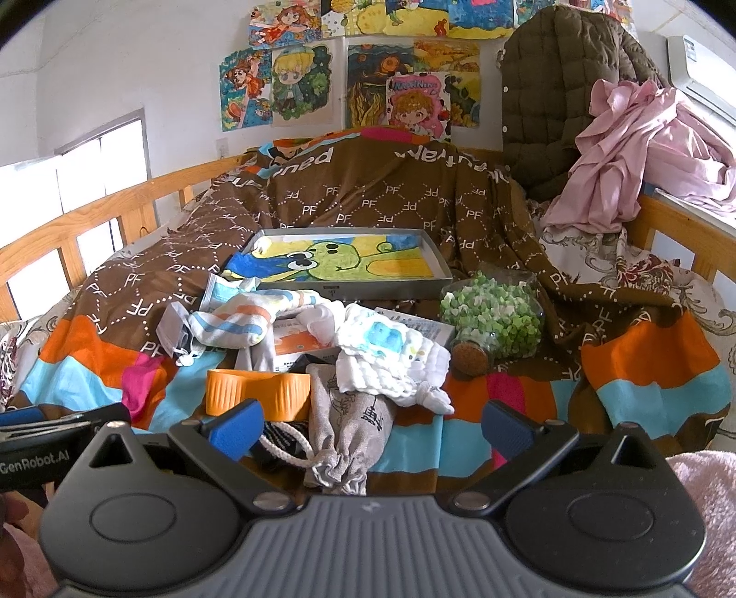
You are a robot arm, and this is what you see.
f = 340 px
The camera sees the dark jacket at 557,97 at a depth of 27in.
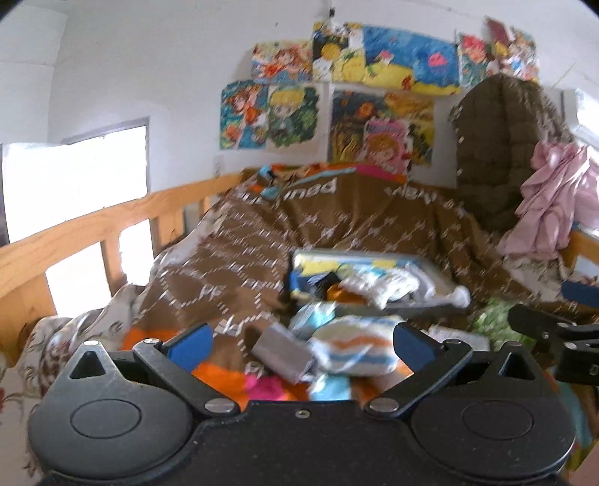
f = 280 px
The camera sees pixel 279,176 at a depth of 47in.
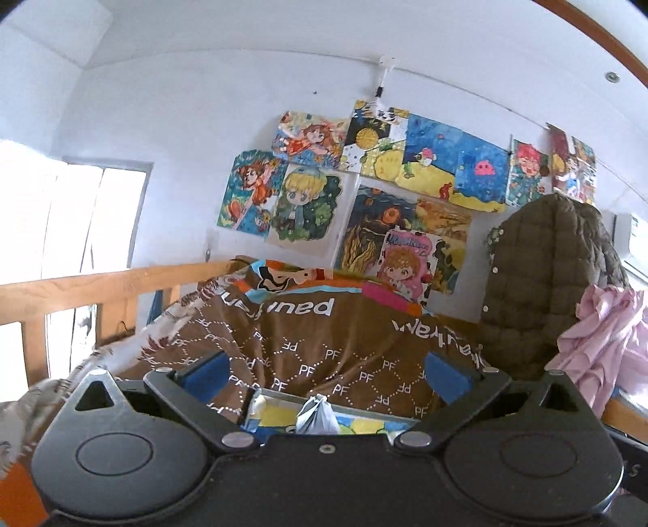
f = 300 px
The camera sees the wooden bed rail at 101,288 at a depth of 17in.
